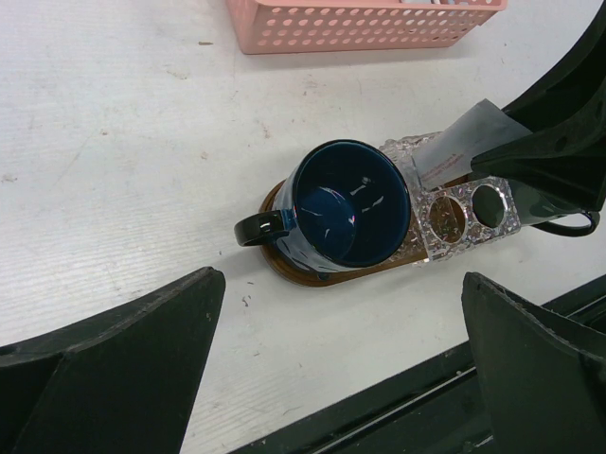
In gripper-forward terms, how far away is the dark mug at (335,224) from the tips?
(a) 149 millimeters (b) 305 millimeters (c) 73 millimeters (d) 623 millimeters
(a) 149 millimeters
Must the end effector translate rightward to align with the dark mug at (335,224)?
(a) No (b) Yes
(a) No
